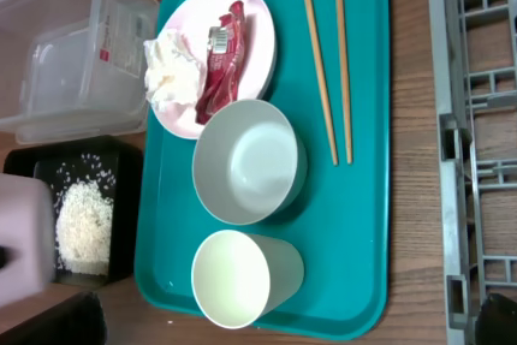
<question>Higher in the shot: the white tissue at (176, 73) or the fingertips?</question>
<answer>the white tissue at (176, 73)</answer>
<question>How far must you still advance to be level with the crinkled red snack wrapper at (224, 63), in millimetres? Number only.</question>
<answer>378</answer>
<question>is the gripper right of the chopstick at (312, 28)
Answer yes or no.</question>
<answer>no</answer>
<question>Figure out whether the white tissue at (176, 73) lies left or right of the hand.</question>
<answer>left</answer>
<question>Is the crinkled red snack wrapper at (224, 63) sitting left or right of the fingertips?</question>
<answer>left</answer>
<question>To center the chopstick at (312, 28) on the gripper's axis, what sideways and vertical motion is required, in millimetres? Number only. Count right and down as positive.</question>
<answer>(21, -38)</answer>
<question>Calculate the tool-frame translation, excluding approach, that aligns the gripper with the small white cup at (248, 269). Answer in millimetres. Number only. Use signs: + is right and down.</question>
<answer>(-33, 127)</answer>
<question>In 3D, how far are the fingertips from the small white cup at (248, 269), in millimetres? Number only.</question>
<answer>218</answer>
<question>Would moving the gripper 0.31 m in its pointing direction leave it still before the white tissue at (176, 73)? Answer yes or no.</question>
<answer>yes</answer>
